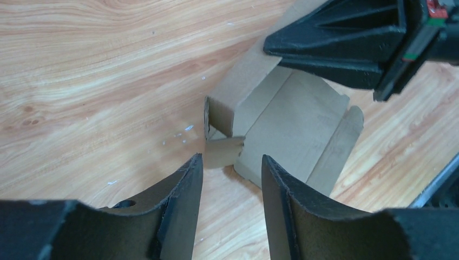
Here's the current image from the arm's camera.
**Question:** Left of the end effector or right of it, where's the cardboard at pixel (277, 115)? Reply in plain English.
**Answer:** I'd say right.

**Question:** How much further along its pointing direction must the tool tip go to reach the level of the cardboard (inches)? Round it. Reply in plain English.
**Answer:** It's 4 inches.

